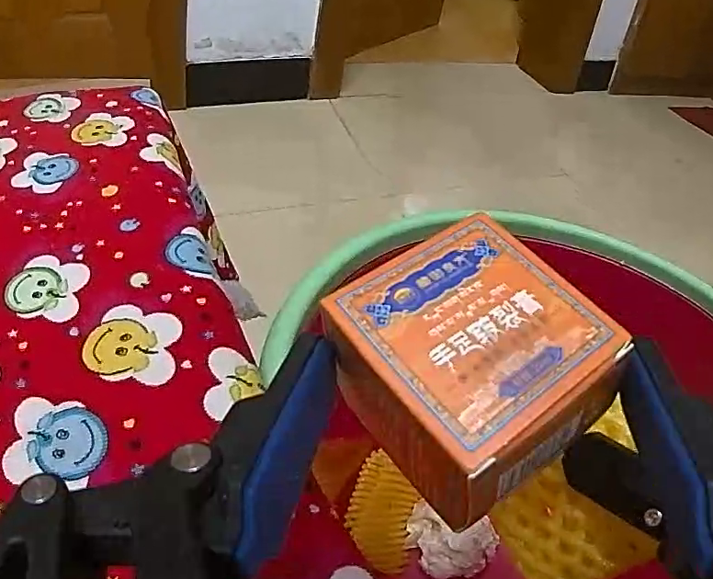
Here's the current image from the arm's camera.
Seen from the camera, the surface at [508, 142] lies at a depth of 150.2cm.
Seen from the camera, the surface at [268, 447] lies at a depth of 8.7cm.
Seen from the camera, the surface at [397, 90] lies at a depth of 166.3cm.
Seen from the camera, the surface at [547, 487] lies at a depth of 15.9cm.
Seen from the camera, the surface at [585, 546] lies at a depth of 14.6cm.
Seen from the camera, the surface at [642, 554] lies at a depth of 13.7cm.
